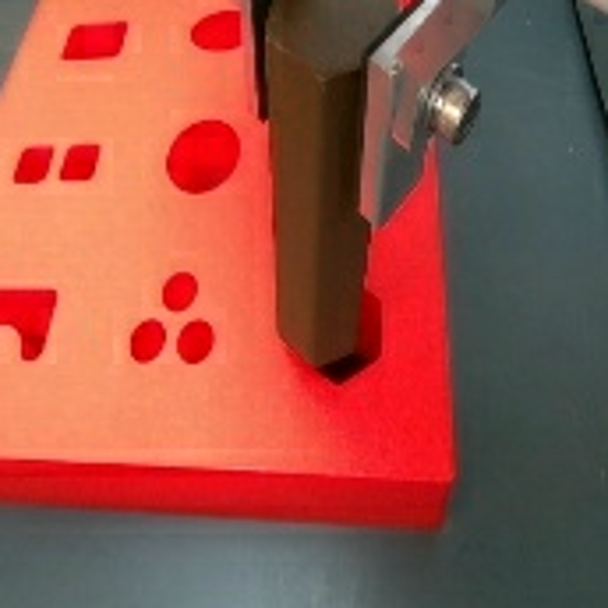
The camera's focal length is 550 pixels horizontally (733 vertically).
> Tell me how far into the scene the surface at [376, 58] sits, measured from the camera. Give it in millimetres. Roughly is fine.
About 109mm from the camera.
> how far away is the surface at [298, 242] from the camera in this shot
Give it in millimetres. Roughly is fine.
Maybe 159mm.
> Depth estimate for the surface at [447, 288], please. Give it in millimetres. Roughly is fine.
Approximately 275mm.
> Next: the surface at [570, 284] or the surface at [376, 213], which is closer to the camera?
the surface at [376, 213]
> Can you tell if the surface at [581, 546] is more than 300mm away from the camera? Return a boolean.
false
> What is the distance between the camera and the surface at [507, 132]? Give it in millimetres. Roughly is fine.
Its depth is about 310mm.
